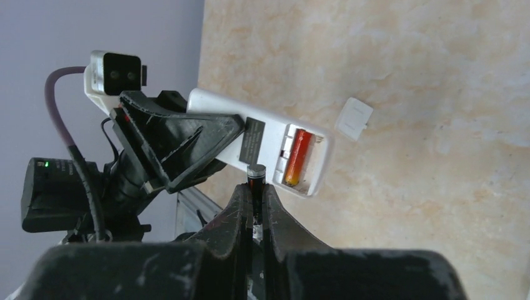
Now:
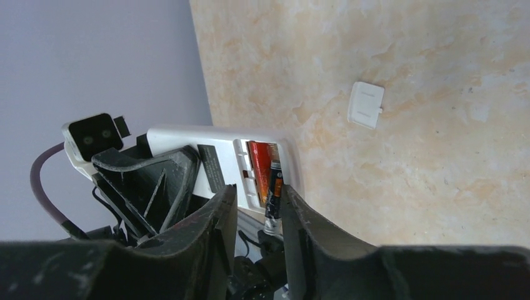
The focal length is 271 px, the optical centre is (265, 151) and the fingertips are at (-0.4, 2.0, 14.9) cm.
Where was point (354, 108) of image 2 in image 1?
[342, 120]
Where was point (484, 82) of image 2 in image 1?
[452, 123]
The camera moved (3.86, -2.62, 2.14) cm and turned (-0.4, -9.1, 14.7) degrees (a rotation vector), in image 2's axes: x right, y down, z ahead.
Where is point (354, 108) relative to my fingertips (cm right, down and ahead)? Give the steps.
In image 1: (342, 120)
Lens distortion: small
Corrected for the turn = (342, 120) rotated by (0.4, 9.1, -14.7) degrees = (379, 91)
Parallax in x = 379 - 354 = 25 px
Pixels from centre = 379 - 265 = 114 px
Depth = (focal length · move right - pixels from centre · move ahead) / parallax = (271 · 3.86 - 114 · 2.14) / 25 = (1046.06 - 243.96) / 25 = 802.1 / 25 = 32.1 cm
Right of the camera = (x - centre x) · depth / focal length = (354 - 265) · 32.1 / 271 = 10.5 cm
Down from the camera = (y - centre y) · depth / focal length = (108 - 151) · 32.1 / 271 = -5.1 cm
Offset = (right, down, depth) - fingertips = (10.5, -5.1, 32.1) - (-0.4, 2.0, 14.9) = (10.9, -7.1, 17.2) cm
If I closed now, would that point be between the fingertips? no
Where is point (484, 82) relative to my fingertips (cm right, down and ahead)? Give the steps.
In image 1: (452, 123)
Lens distortion: small
Corrected for the turn = (452, 123) rotated by (0.4, 9.1, -14.7) degrees = (508, 58)
Parallax in x = 508 - 484 = 24 px
Pixels from centre = 508 - 265 = 243 px
Depth = (focal length · move right - pixels from centre · move ahead) / parallax = (271 · 3.86 - 243 · 2.14) / 24 = (1046.06 - 520.02) / 24 = 526.04 / 24 = 21.9 cm
Right of the camera ≈ 17.9 cm
Down from the camera ≈ -5.7 cm
Offset = (right, down, depth) - fingertips = (17.9, -5.7, 21.9) - (-0.4, 2.0, 14.9) = (18.3, -7.7, 7.0) cm
If I closed now, would that point be between the fingertips? no
